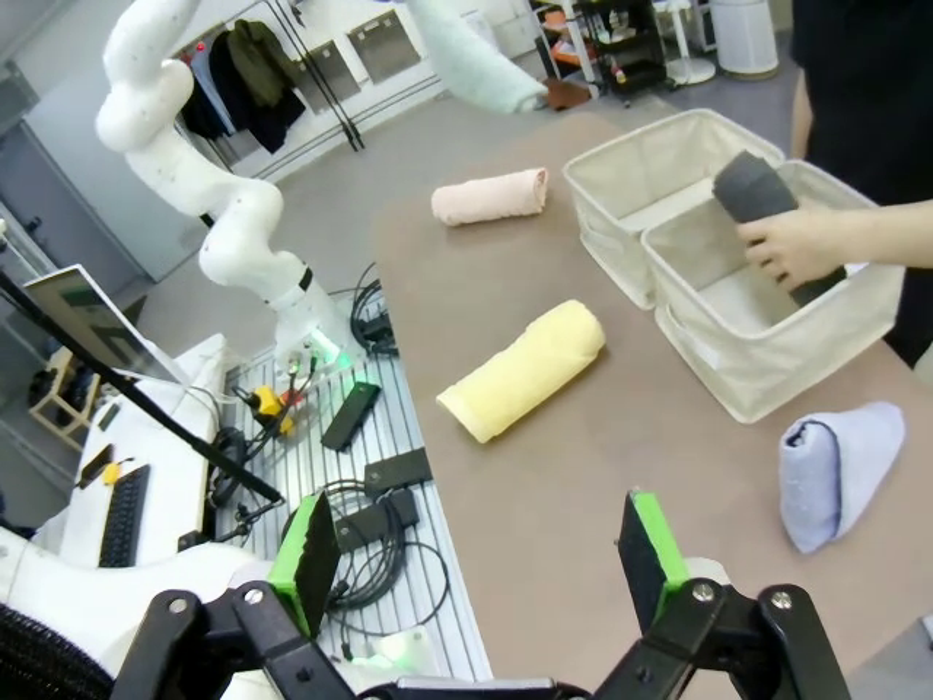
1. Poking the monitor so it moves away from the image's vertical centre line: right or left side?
right
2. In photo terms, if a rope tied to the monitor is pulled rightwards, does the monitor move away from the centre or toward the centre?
toward the centre
